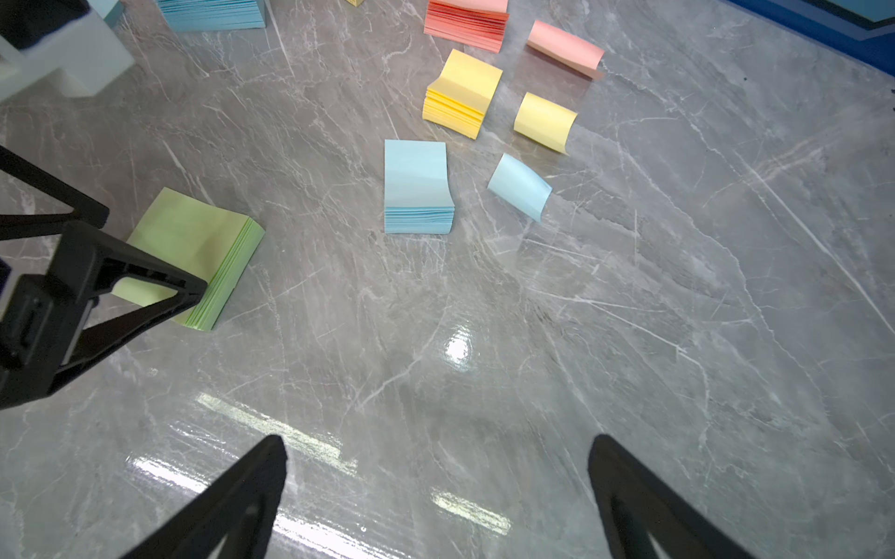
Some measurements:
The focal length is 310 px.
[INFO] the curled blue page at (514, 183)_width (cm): 3.4
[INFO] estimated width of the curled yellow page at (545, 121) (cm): 5.1
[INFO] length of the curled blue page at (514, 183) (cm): 5.1
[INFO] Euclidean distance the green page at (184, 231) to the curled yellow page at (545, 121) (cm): 30.8
